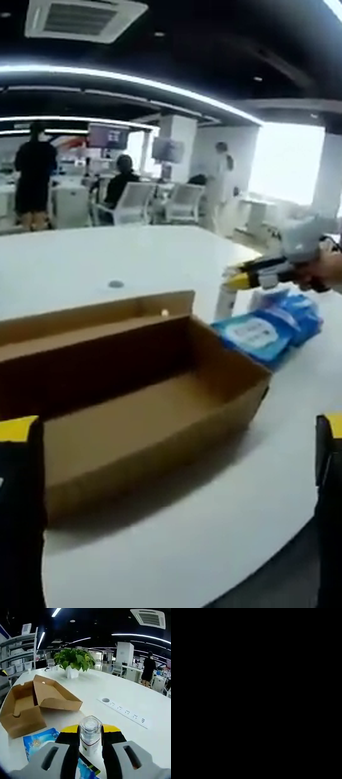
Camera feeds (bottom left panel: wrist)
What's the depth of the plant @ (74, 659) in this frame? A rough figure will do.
about 57 cm

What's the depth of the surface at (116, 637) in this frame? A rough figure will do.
about 356 cm

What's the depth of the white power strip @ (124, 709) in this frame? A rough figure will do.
about 30 cm

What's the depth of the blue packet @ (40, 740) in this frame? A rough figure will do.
about 13 cm

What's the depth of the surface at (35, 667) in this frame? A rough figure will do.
about 172 cm

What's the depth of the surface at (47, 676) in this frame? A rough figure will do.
about 77 cm

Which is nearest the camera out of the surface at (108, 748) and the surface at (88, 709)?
the surface at (108, 748)

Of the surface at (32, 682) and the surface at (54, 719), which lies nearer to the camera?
the surface at (54, 719)

